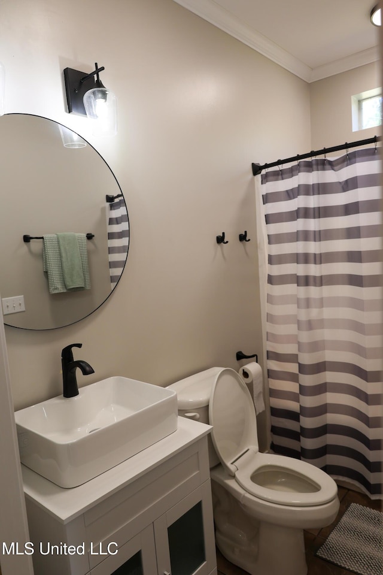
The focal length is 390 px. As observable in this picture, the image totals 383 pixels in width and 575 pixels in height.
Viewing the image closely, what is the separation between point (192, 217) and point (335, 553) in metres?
1.81

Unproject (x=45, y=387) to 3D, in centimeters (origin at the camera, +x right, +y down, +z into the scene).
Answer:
(-56, 38, 149)

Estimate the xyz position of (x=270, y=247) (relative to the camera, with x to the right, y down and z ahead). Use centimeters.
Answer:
(50, -25, 245)

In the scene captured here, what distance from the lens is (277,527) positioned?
1690mm

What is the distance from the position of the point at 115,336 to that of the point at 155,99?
3.80 feet

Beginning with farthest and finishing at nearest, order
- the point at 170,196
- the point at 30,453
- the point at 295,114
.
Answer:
the point at 295,114, the point at 170,196, the point at 30,453

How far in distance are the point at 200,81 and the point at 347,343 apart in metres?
1.68

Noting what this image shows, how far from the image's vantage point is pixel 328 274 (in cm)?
223

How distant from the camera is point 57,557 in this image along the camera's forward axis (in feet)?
3.67

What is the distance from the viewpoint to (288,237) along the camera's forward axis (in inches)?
93.0

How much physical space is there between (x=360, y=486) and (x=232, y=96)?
96.0 inches

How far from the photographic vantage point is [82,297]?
1.59m

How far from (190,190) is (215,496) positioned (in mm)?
1566

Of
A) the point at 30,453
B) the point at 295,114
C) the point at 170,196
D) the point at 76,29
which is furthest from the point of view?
the point at 295,114

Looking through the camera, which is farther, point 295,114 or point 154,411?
point 295,114

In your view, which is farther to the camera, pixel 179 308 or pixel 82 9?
pixel 179 308

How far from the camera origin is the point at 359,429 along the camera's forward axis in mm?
2242

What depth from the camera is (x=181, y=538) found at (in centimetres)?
143

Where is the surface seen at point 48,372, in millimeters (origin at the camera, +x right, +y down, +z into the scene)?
(-552, 326, 1498)

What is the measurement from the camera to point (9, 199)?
1.39 m

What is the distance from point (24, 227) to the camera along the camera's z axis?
1431 millimetres

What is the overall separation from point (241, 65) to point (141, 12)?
82cm

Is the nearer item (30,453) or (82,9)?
(30,453)
